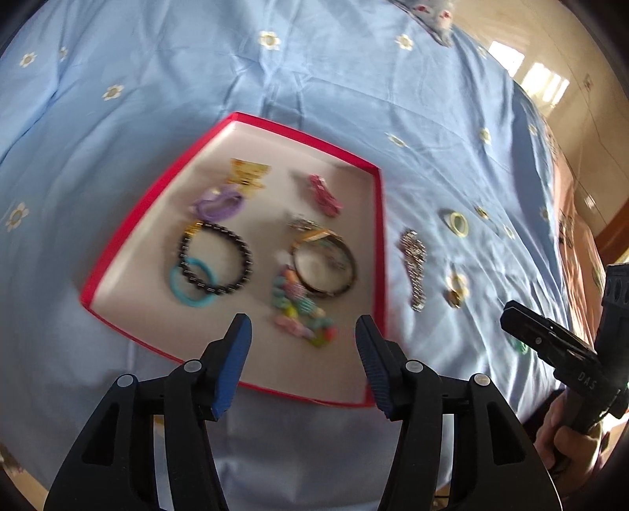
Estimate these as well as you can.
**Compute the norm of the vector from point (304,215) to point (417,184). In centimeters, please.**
20.6 cm or so.

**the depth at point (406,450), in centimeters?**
Roughly 4.1 cm.

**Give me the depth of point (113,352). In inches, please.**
About 4.7 in.

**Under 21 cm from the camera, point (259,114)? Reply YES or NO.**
NO

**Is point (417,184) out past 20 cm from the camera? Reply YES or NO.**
YES

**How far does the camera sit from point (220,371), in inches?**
Depth: 2.8 in.

